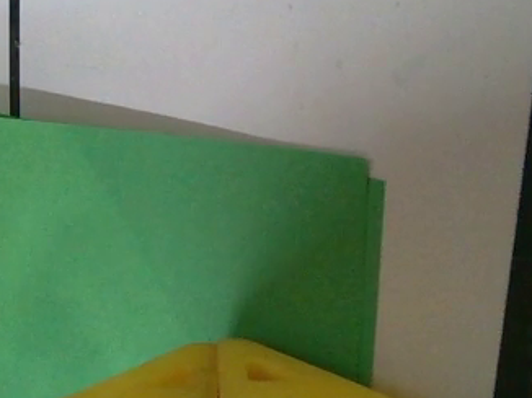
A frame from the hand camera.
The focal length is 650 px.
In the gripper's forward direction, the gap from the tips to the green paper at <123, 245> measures 2.1 centimetres.
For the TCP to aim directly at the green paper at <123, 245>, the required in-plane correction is 1.6 centimetres left and 0.8 centimetres up.
